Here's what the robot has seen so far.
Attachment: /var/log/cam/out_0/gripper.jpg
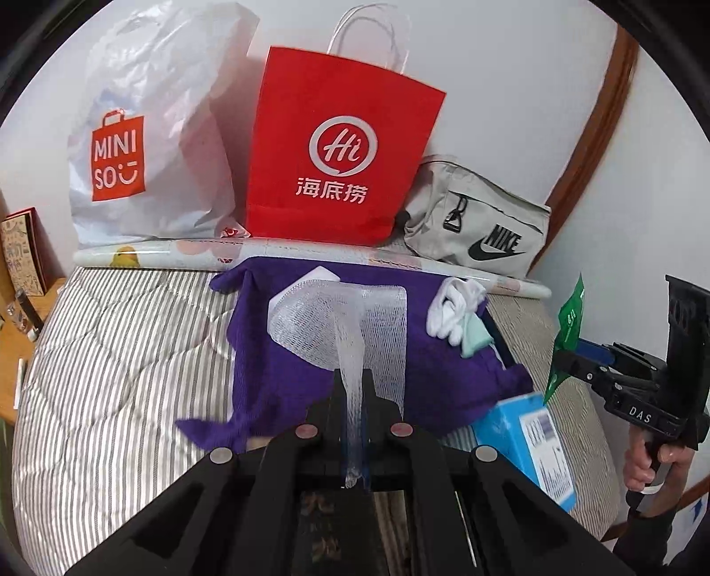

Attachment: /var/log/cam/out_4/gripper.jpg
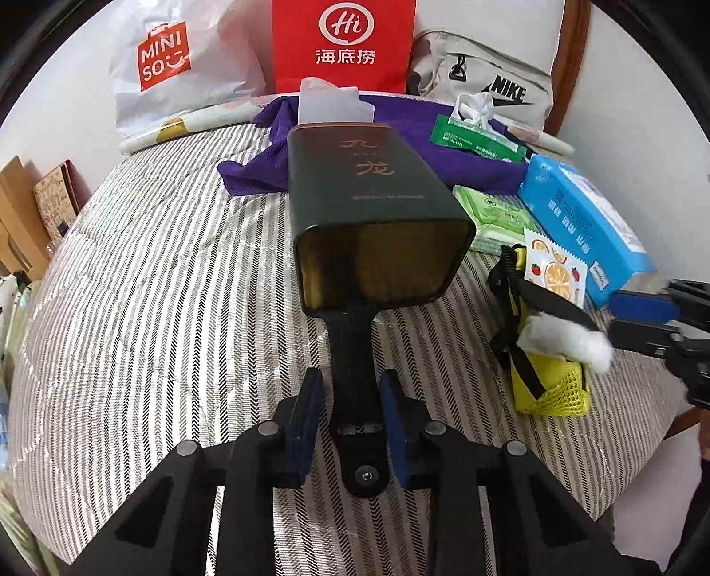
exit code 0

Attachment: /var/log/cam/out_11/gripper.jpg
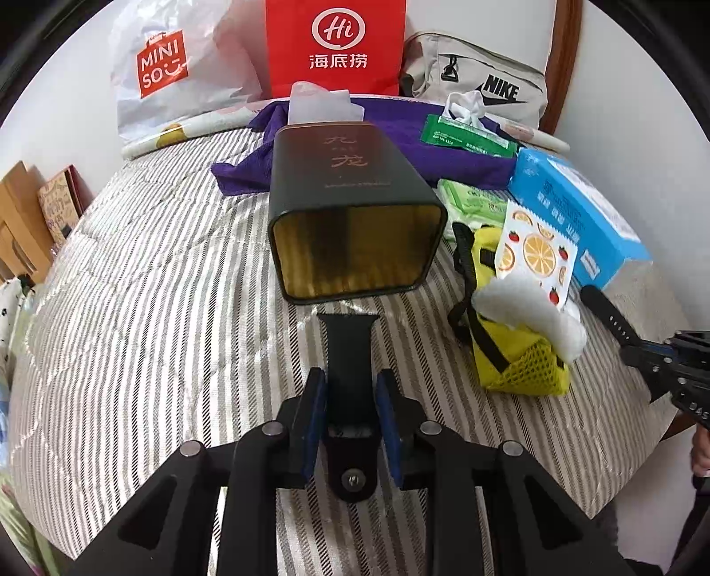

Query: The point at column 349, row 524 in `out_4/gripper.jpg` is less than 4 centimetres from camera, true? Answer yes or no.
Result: no
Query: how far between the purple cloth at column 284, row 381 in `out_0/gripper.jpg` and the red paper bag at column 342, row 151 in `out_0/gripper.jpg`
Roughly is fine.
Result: About 28 centimetres apart.
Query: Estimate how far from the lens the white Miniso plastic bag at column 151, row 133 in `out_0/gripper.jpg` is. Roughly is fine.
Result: Approximately 18 centimetres.
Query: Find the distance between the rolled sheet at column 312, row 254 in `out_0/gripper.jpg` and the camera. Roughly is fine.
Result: Roughly 33 centimetres.
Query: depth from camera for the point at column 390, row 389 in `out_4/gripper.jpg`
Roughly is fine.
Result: Approximately 10 centimetres.
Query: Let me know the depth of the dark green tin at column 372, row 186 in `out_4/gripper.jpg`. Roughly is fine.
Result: 11 centimetres or so.
